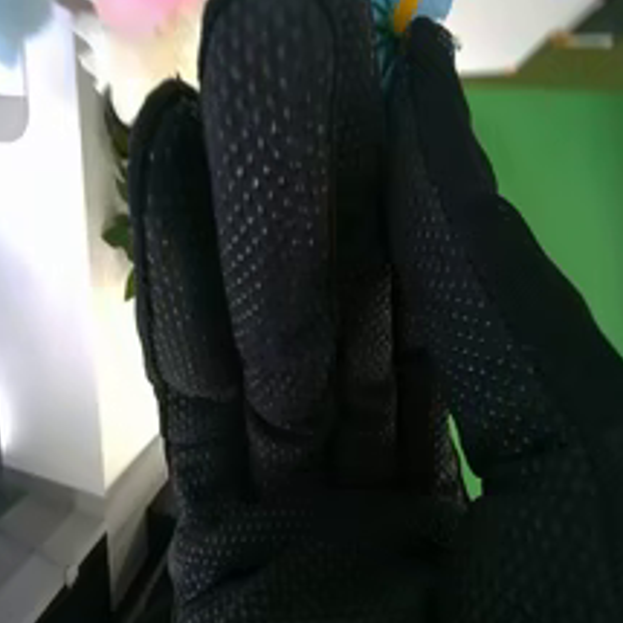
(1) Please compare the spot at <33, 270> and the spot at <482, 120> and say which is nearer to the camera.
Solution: The spot at <482, 120>.
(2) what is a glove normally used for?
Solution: Covering and protecting the hand
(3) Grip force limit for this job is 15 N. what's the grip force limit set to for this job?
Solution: The grip force limit is 15 N.
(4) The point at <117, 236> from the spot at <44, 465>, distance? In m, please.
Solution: 1.32 m.
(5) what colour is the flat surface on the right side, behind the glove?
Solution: Green
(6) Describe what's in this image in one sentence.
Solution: A black textured glove fills most of the view, with pastel flowers and green leaves behind it, a green surface on the right and a bright white area on the left.
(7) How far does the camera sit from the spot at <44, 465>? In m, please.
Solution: 2.88 m.
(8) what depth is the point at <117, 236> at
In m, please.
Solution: 2.76 m.
